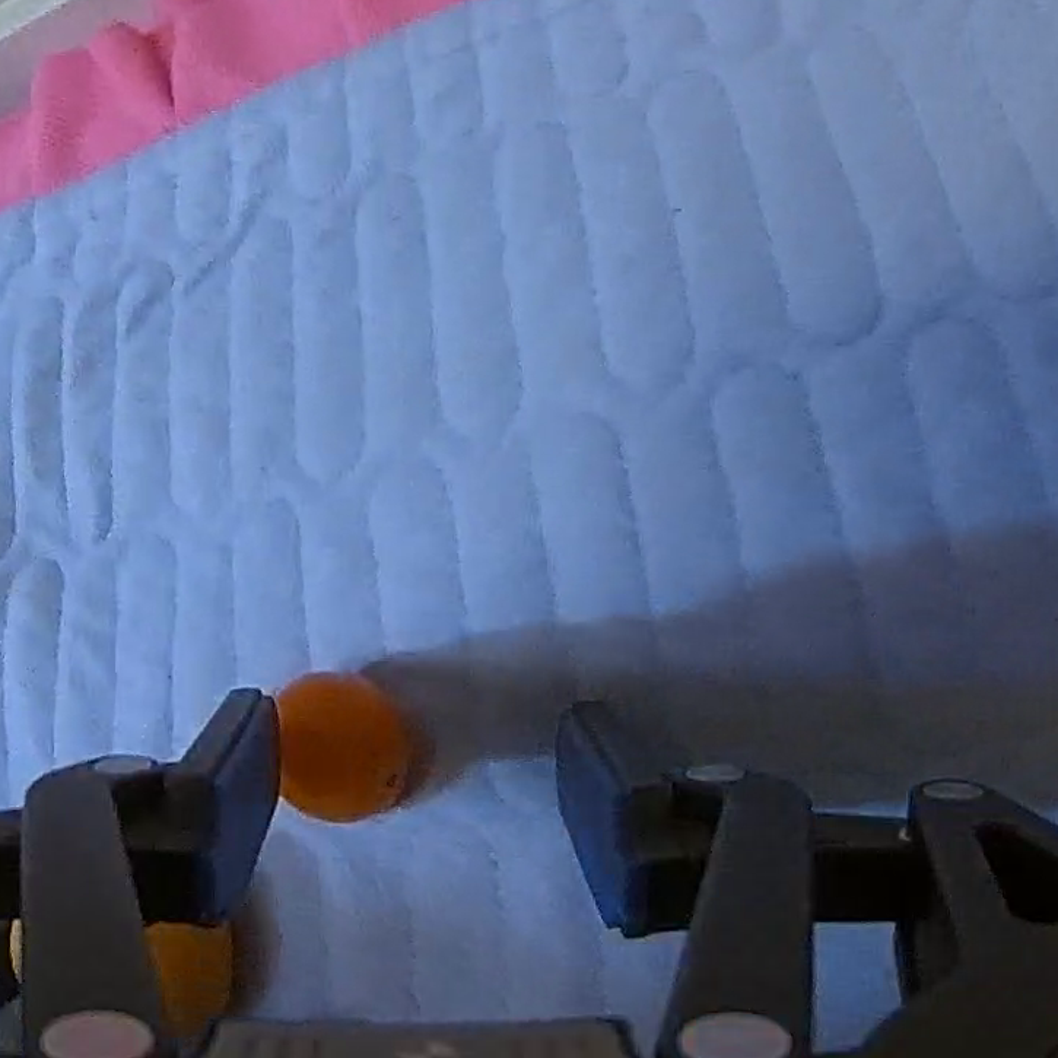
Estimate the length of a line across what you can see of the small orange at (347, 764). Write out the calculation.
Physical size: about 2.4 cm
Endpoints: (343, 673), (350, 820)
Apparent size = sqrt((350 - 343)^2 + (820 - 673)^2) = 147 px
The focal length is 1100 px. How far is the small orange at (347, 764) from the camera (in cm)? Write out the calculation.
Depth = focal length * physical size / apparent size = 1100 * 2.4 / 147 = 18.0 cm
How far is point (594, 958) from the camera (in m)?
0.155
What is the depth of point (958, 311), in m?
0.161
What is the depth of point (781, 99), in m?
0.186
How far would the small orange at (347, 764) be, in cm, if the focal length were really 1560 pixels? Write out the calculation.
Depth = focal length * physical size / apparent size = 1560 * 2.4 / 147 = 25.5 cm
